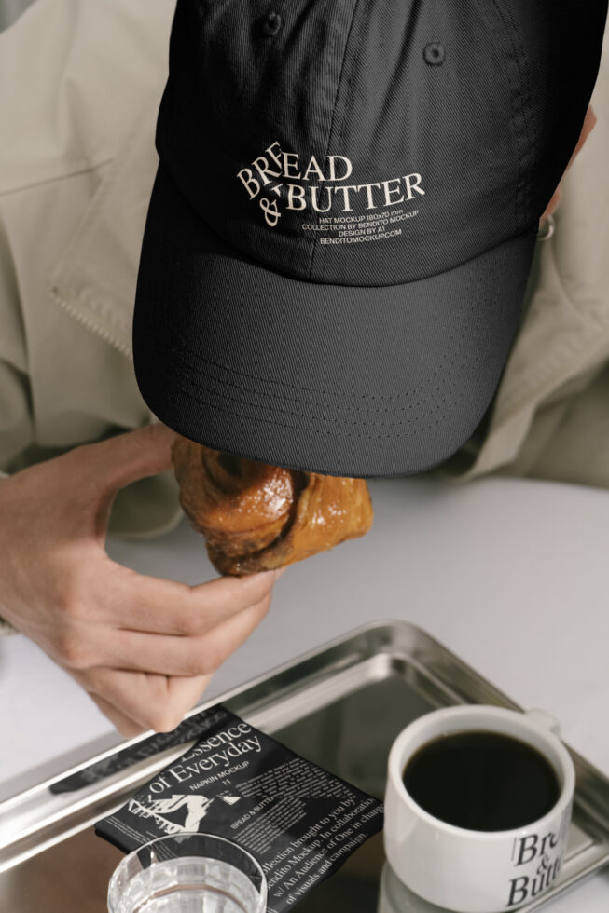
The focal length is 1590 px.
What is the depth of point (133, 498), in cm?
95.8
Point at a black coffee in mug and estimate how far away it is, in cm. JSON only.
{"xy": [481, 782], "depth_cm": 72.0}
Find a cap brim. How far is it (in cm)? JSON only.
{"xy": [318, 352], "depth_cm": 70.3}
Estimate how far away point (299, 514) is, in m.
0.788
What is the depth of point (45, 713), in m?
0.823
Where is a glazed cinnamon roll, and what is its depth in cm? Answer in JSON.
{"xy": [265, 508], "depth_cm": 78.1}
